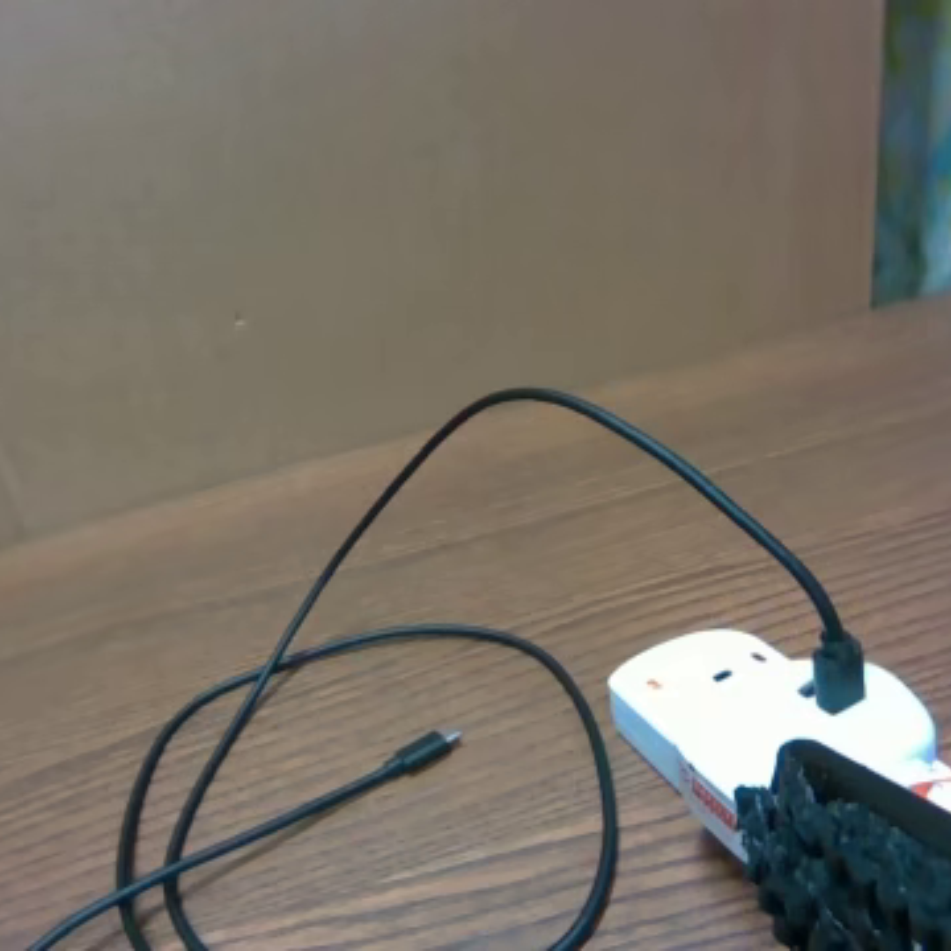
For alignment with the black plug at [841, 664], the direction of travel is right.
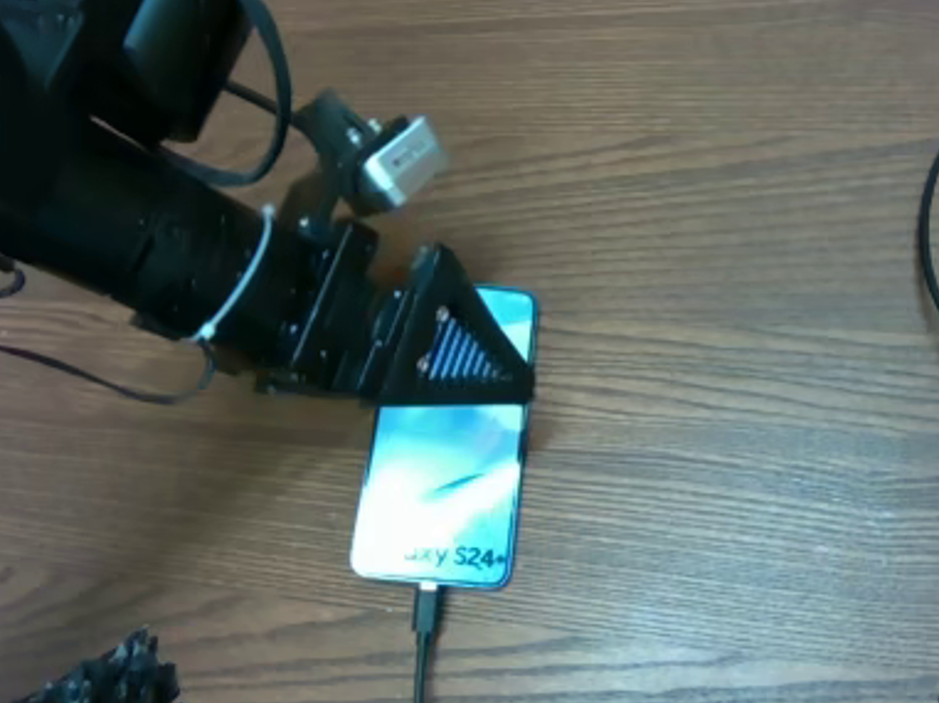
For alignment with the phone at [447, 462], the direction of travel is left.
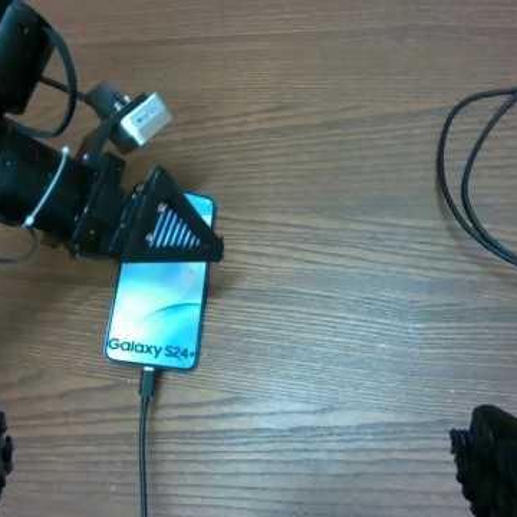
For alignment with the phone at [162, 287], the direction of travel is left.
